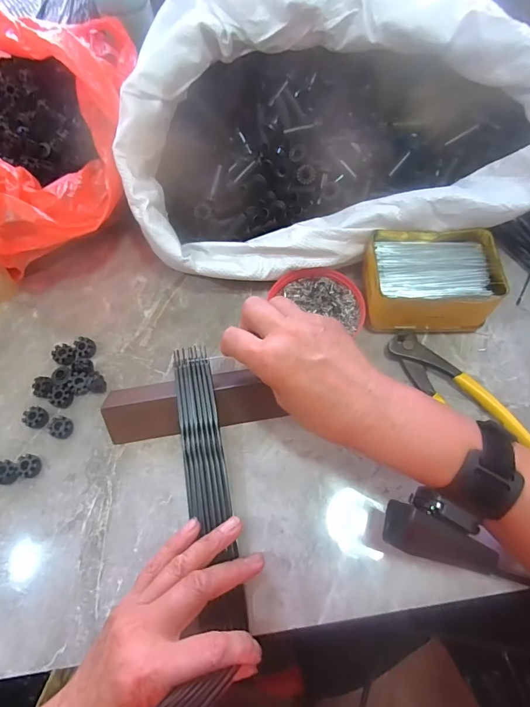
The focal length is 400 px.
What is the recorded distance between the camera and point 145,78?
36.0 cm

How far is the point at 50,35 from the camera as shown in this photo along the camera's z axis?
0.391 m

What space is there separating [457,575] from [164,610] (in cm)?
21.0

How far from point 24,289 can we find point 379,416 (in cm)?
38.9

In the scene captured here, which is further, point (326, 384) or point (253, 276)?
point (253, 276)

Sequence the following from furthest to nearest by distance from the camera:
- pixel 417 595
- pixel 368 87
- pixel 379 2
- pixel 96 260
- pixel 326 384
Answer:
1. pixel 96 260
2. pixel 368 87
3. pixel 379 2
4. pixel 417 595
5. pixel 326 384

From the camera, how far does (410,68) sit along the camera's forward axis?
1.234 ft

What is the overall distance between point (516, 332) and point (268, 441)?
10.14 inches

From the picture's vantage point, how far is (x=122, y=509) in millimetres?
334

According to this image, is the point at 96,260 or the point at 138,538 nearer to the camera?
the point at 138,538

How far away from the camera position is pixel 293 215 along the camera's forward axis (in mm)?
389

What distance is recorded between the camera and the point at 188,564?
0.915 ft

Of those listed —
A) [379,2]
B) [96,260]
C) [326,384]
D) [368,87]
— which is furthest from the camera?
[96,260]

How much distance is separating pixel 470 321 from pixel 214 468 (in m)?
0.260

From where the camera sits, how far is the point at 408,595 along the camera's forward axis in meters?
0.297

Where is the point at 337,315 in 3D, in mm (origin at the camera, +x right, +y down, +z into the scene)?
(69, -36, 384)

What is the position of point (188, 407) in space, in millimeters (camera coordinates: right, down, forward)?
(-64, 45, 337)

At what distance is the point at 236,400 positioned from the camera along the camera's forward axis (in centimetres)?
35.0

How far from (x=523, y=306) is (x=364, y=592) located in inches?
11.91

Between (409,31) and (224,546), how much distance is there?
0.429 meters

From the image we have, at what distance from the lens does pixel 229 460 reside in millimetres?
350

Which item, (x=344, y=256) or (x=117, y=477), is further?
(x=344, y=256)

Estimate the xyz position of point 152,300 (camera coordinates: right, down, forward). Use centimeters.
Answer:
(-11.7, -5.5, 42.0)
